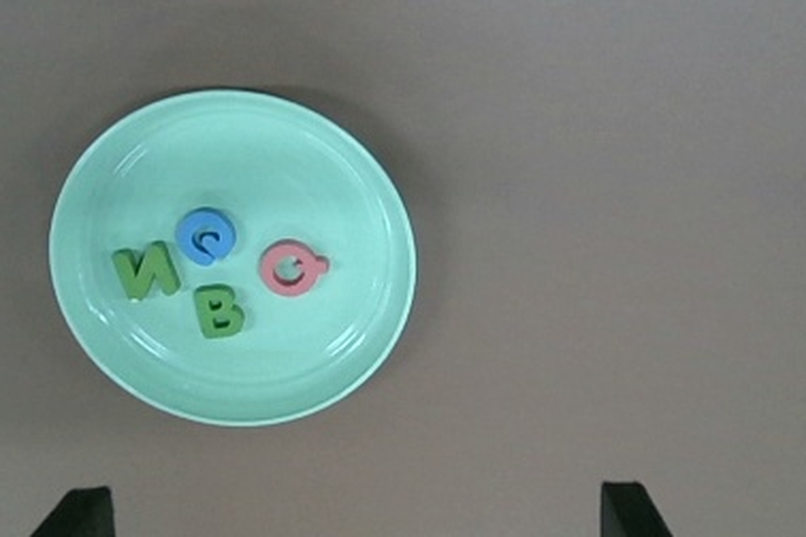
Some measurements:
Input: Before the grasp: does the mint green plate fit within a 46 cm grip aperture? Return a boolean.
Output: true
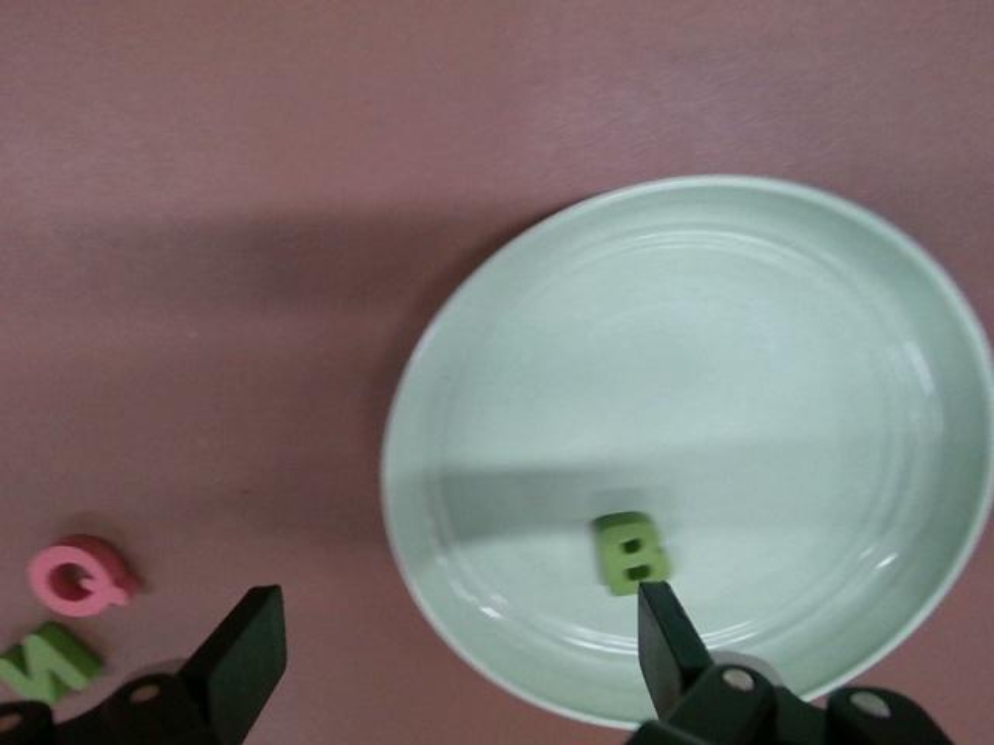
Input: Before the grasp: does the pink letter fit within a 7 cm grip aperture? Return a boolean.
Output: true
